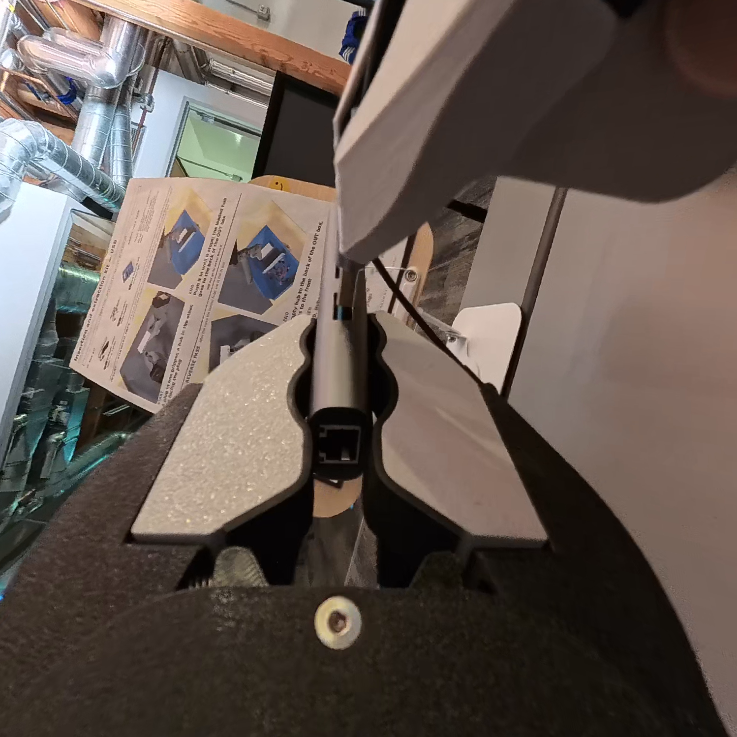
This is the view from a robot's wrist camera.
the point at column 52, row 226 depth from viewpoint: 2.25 meters
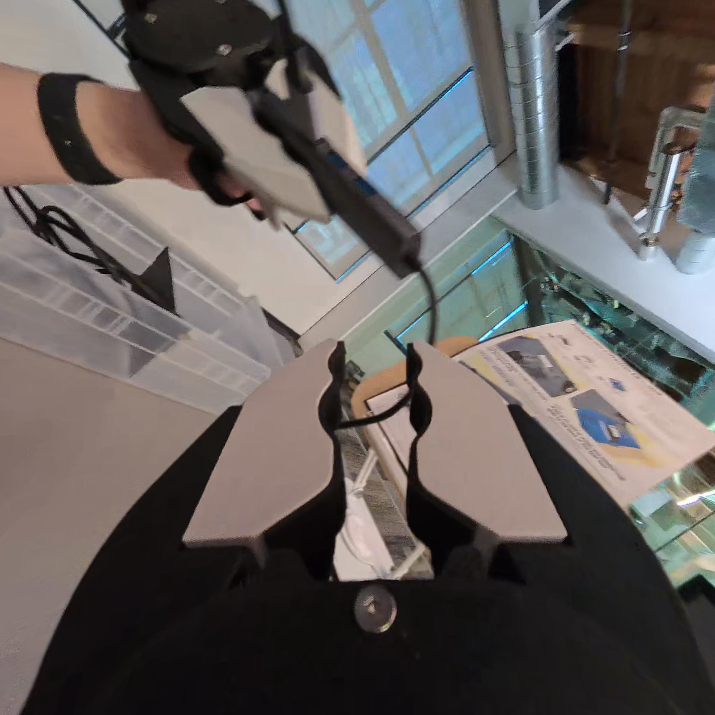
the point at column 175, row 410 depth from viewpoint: 0.42 meters
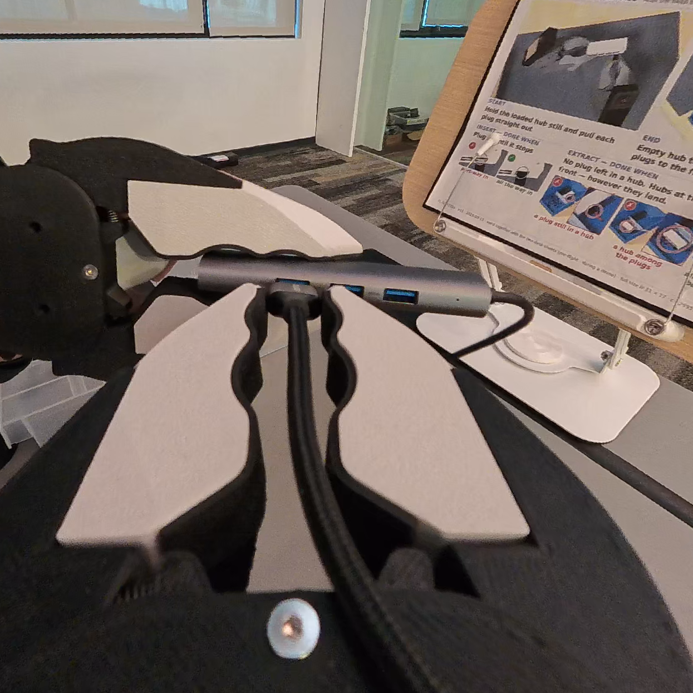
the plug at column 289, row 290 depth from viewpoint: 0.14 meters
